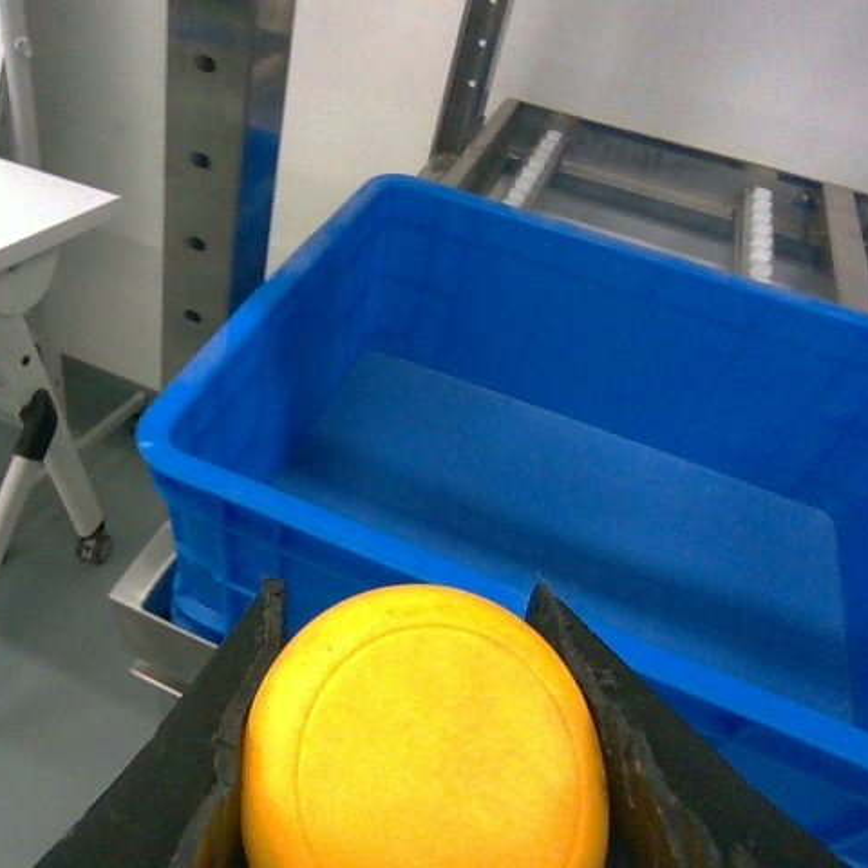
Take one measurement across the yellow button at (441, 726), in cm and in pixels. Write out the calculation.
Real span ≈ 3.5 cm
Endpoints: (246, 726), (594, 726)
Span in the image = 594 - 246 = 348 px
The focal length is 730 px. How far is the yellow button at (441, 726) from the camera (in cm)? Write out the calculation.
Depth = focal length · real span / span in the image = 730 · 3.5 / 348 = 7.3 cm
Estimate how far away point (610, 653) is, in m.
0.084
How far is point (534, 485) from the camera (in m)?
0.548
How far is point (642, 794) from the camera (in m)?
0.065
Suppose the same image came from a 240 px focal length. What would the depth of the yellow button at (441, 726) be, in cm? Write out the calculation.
Depth = focal length · real span / span in the image = 240 · 3.5 / 348 = 2.4 cm
